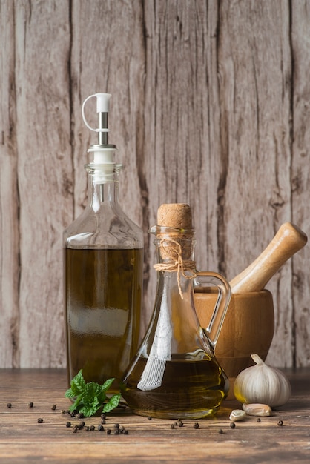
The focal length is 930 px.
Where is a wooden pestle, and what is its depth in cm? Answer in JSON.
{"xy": [270, 259], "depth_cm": 92.3}
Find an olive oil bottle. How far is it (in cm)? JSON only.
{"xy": [101, 271], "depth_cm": 89.5}
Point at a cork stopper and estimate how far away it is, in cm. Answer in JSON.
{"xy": [181, 232], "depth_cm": 85.2}
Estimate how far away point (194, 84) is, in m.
1.073
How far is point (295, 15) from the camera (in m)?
1.075
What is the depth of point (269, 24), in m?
1.074
